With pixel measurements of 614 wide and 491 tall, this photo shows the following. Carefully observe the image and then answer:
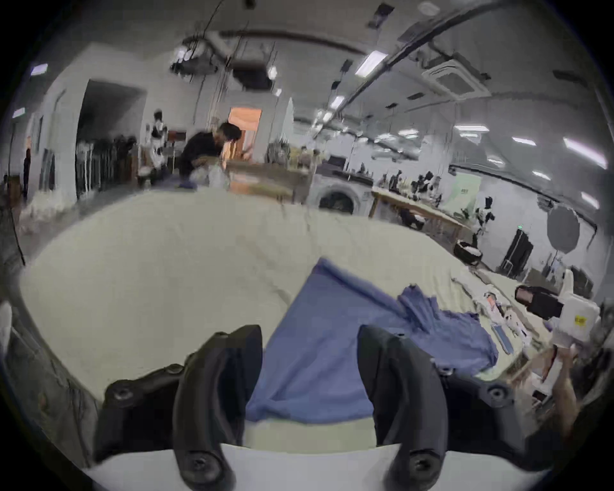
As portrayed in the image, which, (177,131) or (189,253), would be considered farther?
(177,131)

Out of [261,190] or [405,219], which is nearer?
[261,190]

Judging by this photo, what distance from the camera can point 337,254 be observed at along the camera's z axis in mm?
627

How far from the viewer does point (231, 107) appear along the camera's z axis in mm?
4795

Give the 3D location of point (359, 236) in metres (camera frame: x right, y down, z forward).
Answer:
(0.251, -0.048, 0.857)

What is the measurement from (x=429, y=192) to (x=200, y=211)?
15.789ft

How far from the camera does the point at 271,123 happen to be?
5.23 m

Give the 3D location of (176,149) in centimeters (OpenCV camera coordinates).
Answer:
(-372.4, -274.2, 383.2)

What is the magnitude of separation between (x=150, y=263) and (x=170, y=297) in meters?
0.13

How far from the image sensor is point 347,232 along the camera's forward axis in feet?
2.81

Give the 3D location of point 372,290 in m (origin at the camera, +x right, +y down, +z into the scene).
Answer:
(0.178, 0.121, 0.471)

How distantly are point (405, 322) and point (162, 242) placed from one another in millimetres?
693

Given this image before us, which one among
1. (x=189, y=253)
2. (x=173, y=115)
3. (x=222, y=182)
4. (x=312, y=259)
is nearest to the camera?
(x=189, y=253)

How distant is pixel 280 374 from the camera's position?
235mm

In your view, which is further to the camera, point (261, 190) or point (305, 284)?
point (261, 190)

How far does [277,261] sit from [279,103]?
263.34 inches

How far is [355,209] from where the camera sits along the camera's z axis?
1.75 m

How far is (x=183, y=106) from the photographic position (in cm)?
358.6

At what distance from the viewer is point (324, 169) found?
1536 millimetres

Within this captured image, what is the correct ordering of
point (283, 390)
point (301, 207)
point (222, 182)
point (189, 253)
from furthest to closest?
point (222, 182) → point (301, 207) → point (189, 253) → point (283, 390)

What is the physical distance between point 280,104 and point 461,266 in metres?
6.71

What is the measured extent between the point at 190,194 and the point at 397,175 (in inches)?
280.14

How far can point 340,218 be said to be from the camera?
3.485ft
